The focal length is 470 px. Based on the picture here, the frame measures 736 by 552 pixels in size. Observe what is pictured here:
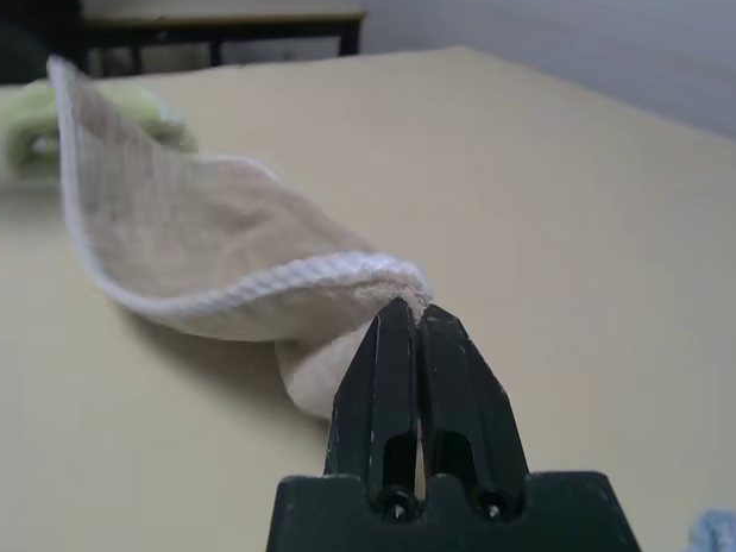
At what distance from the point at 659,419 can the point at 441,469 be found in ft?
0.99

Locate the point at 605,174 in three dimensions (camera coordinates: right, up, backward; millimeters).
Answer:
(333, 142, -653)

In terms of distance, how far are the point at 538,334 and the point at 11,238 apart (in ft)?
1.42

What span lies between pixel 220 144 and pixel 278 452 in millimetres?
431

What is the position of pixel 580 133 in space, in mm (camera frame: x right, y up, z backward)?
(357, 238, -783)

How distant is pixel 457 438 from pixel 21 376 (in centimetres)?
30.0

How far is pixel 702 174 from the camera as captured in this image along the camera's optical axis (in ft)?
2.30

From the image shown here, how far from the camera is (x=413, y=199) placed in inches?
20.44

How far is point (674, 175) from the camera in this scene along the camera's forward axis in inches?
26.84

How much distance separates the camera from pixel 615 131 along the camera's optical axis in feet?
2.68

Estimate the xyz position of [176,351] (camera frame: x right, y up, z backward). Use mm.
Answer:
(-122, -48, -294)

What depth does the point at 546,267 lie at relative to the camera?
1.458 ft

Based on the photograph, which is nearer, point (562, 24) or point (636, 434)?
point (636, 434)

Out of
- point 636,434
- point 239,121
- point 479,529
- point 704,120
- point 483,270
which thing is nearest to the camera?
point 479,529

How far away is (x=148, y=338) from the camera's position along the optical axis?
30.0 cm

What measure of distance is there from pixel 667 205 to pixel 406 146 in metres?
0.34

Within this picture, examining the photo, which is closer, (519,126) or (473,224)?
(473,224)

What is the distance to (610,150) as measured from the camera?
2.410 feet

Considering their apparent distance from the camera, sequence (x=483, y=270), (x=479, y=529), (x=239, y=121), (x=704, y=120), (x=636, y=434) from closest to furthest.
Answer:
(x=479, y=529)
(x=636, y=434)
(x=483, y=270)
(x=239, y=121)
(x=704, y=120)

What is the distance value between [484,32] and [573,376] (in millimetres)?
1370

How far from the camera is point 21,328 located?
304 millimetres

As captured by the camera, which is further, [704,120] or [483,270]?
[704,120]

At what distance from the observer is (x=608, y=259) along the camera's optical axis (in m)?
0.47
